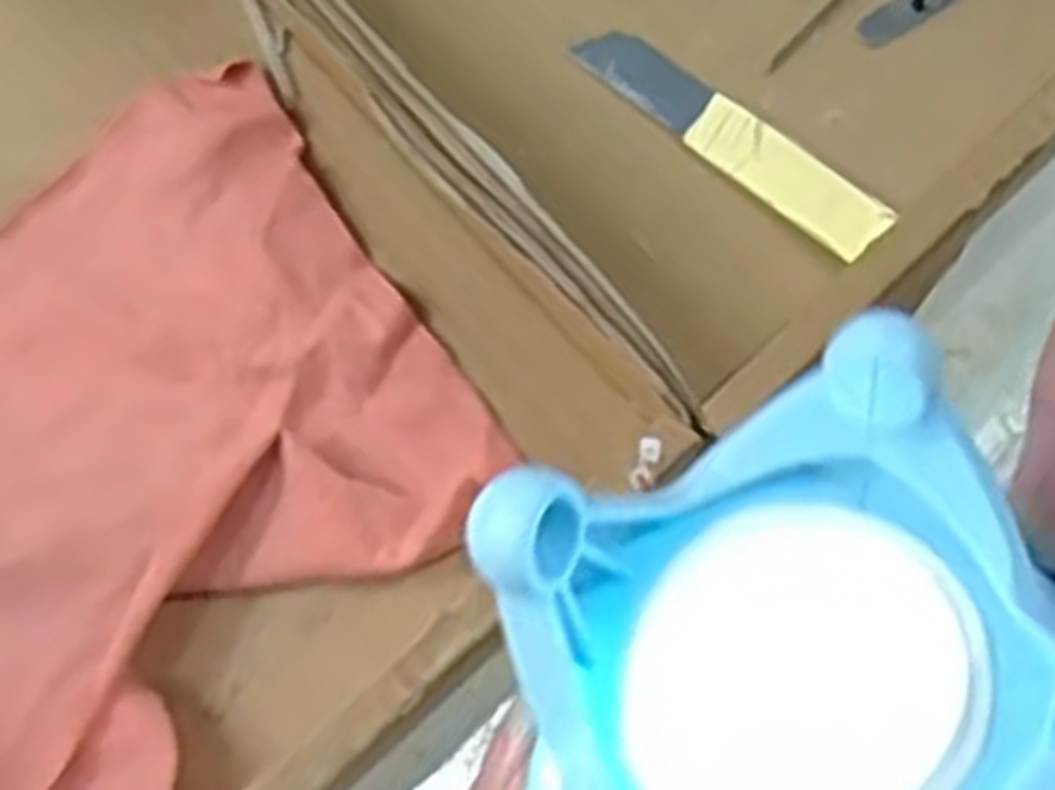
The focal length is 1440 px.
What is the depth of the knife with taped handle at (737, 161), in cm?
43.5
